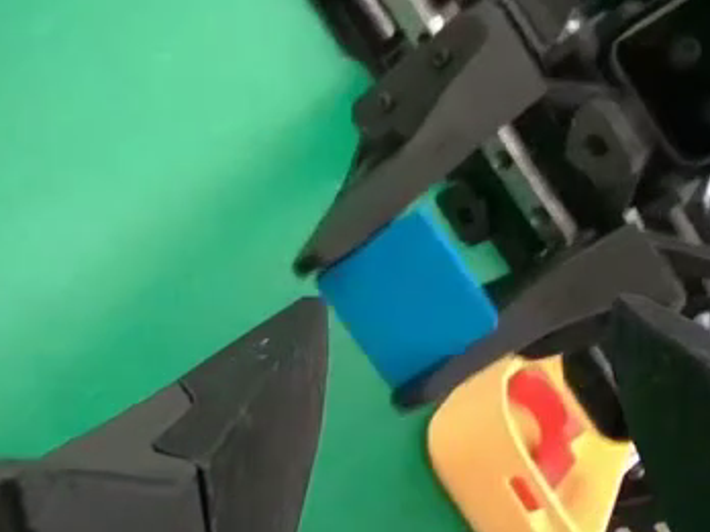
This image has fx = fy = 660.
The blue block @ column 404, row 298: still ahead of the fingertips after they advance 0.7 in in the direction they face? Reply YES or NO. YES
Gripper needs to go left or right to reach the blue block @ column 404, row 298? Left, that's it.
